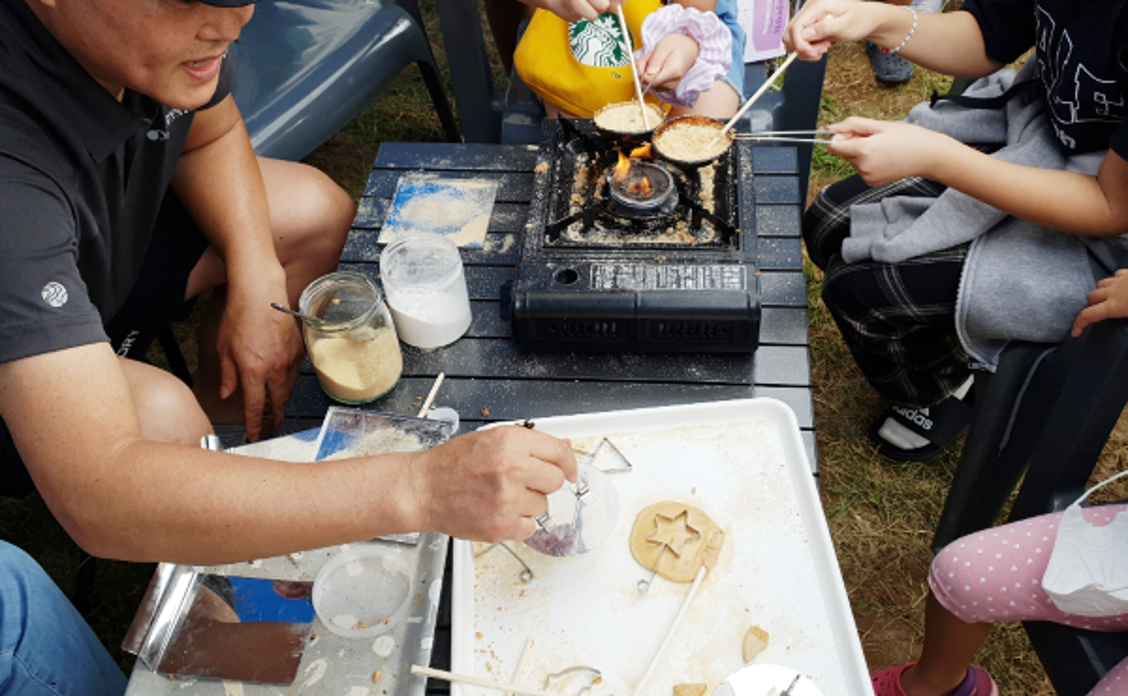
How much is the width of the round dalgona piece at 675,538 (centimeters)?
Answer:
roughly 8.7 centimeters
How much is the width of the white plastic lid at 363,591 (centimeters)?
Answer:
roughly 9.6 centimeters
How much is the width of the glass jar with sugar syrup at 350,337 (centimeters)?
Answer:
roughly 9.9 centimeters
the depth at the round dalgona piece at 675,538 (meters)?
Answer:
Its depth is about 0.949 meters.
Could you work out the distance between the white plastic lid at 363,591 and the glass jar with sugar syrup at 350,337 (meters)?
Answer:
Estimated: 0.286 meters.
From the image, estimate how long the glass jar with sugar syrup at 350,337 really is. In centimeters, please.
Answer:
Probably 14.8 centimeters.
